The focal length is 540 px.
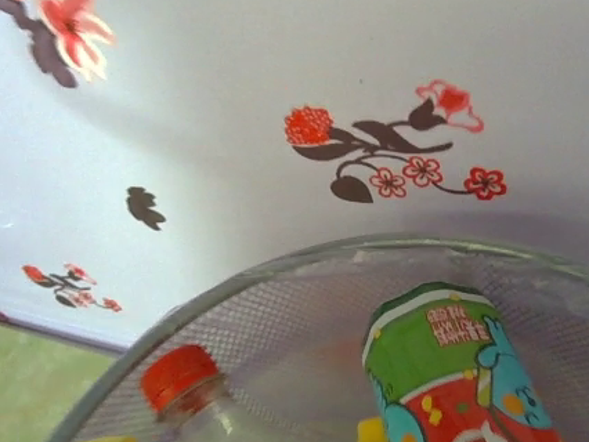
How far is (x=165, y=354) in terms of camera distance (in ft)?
0.76

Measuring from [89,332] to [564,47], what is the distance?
1.884 ft

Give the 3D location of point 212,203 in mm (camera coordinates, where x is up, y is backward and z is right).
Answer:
(11, -375, -55)

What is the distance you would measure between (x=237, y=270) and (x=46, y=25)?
19.9 centimetres

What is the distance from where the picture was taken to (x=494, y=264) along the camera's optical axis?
226mm

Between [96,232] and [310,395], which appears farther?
[96,232]

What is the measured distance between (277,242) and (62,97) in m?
0.17

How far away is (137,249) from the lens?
1.504 feet

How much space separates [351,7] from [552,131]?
4.15 inches

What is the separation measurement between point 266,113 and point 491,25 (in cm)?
13.0

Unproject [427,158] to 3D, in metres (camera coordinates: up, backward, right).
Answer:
(0.032, -0.273, 0.069)

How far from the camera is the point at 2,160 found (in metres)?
0.45

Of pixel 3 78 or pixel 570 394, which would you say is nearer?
pixel 570 394

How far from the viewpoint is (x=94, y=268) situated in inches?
20.25

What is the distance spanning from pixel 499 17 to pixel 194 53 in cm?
15.8

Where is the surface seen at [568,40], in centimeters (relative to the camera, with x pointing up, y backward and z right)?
(7.2, -20.6, 10.9)

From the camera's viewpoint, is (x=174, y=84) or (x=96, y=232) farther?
(x=96, y=232)

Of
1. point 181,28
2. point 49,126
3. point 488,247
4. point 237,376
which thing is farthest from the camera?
point 49,126

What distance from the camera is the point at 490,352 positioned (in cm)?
19.2

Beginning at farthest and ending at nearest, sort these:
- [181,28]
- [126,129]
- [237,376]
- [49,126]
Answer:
[49,126] → [126,129] → [181,28] → [237,376]

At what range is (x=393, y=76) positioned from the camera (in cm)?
25.2

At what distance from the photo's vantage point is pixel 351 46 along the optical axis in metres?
0.25

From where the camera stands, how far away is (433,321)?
20.5cm
